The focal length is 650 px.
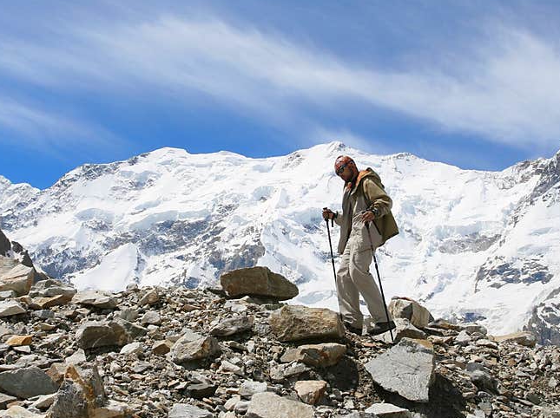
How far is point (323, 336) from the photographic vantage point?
10144 mm

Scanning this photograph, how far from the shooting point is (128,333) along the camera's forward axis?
10.6 metres

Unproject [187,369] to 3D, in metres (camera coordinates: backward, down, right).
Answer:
(-9.28, 2.31, -1.33)

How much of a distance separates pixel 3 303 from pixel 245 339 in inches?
197

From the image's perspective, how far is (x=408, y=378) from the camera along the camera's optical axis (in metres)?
8.96

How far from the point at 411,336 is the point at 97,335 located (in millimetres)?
5358

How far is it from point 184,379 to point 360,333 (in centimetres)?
366

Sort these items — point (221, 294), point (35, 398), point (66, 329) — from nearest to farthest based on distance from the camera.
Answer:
point (35, 398), point (66, 329), point (221, 294)

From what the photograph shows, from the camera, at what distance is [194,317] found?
1167 cm

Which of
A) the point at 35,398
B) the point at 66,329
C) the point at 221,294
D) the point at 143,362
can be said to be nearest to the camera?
the point at 35,398

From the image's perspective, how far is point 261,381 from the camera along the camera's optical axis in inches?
358

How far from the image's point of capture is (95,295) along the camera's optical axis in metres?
12.7

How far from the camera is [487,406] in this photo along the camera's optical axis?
30.6 ft

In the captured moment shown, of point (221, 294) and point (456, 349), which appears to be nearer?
point (456, 349)

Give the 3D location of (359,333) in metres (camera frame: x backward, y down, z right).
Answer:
(-11.30, 2.15, 1.35)

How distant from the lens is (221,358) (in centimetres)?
966

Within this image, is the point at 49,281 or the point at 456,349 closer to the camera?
the point at 456,349

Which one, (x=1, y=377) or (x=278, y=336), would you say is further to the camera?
(x=278, y=336)

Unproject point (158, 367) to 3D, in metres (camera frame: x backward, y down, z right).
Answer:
(-9.28, 2.28, -1.75)

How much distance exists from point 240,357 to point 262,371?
0.47m

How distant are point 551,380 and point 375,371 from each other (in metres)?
3.35

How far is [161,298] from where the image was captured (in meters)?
12.8

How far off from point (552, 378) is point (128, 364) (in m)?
6.72
